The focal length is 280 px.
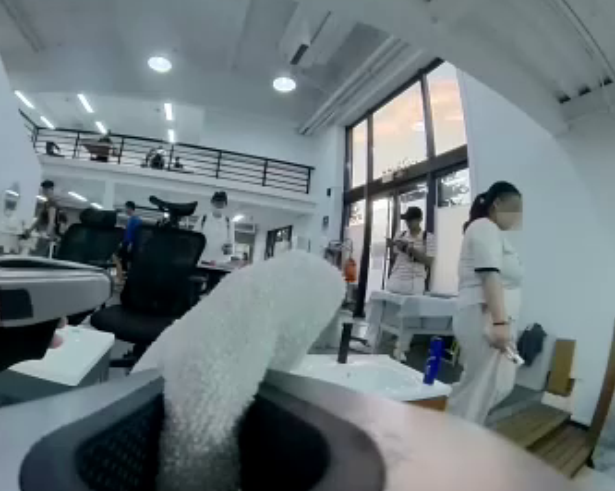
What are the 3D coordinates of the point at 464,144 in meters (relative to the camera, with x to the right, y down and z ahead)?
(2.480, -1.461, 4.204)

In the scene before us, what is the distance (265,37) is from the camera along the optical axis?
17.854 ft

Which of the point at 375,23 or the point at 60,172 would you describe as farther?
the point at 60,172

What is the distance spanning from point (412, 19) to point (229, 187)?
5.899 meters

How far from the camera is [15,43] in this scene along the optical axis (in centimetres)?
349.3

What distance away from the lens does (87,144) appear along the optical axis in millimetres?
5612

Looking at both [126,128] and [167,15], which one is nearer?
[167,15]

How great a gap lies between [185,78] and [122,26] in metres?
2.161

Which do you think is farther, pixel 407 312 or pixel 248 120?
pixel 248 120

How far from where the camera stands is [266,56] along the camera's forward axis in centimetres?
599.3

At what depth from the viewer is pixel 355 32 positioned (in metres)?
5.020

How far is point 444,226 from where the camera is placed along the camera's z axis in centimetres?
447.9

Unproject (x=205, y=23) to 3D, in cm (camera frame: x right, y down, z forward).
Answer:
(-186.9, -492.1, 480.2)

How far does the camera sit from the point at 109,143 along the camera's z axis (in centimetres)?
590.8

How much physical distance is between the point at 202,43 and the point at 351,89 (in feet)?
12.047

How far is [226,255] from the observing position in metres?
2.946

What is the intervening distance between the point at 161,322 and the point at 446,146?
4847 millimetres
